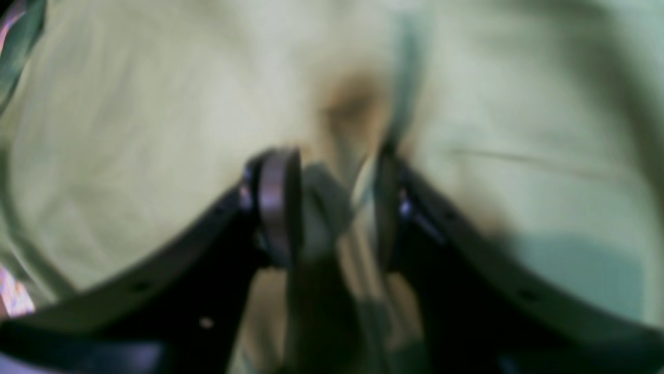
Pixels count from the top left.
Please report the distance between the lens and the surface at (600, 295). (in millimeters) about 88 mm
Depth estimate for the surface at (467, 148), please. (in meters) about 0.107 m
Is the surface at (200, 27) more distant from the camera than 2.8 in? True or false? true
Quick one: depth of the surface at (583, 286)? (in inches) about 3.6 in
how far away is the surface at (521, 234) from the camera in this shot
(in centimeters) about 9.8 cm
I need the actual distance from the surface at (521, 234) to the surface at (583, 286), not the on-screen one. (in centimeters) about 2.3 cm
